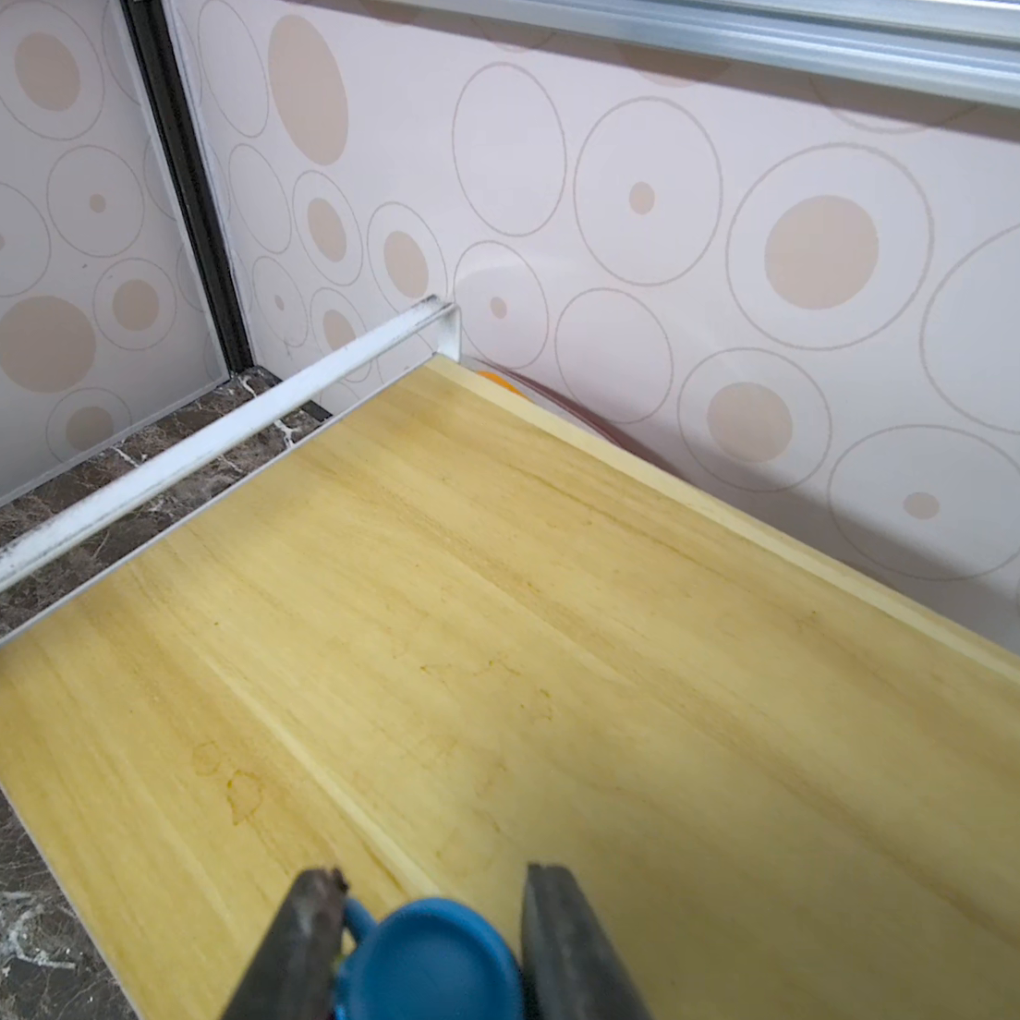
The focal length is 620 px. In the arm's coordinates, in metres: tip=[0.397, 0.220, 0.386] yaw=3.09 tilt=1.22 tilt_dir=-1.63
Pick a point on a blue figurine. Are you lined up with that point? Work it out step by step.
Blue figurine: at (431, 996)
Going straight down, the gripper lands at: (436, 962)
Error right in the image: about -0.001 m
Error up in the image: about -0.013 m
Image right, in the arm's axes = (cos(yaw), sin(yaw)) = (cos(3.09), sin(3.09)) = (-0.999, 0.052)
Image up, in the arm's axes = (-sin(yaw), cos(yaw)) = (-0.052, -0.999)
Move = error right * image right + error up * image up = -0.001 * (-0.999, 0.052) + (-0.013) * (-0.052, -0.999) = (0.002, 0.013) m
Target = tip + move = (0.397, 0.220) + (0.002, 0.013) = (0.399, 0.233) m
Distance to move = sqrt(0.002^2 + 0.013^2) = 0.013 m
Lined up (within 0.02 m)? 0.013 < 0.02, so yes
